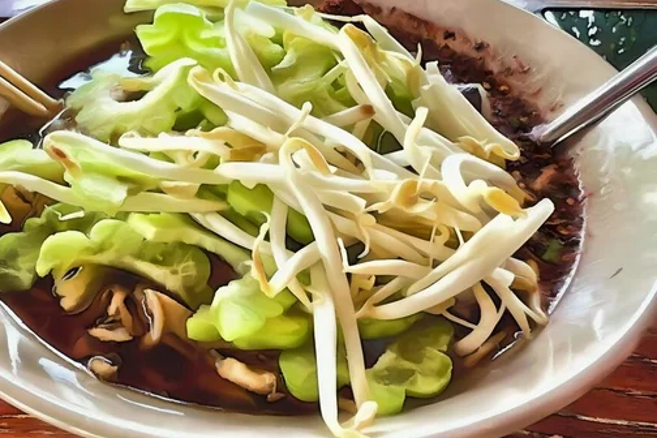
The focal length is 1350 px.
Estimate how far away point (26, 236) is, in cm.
41.0
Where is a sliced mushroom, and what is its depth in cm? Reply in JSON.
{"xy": [247, 376], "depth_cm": 37.6}
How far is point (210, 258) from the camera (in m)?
0.408
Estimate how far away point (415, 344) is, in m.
0.385
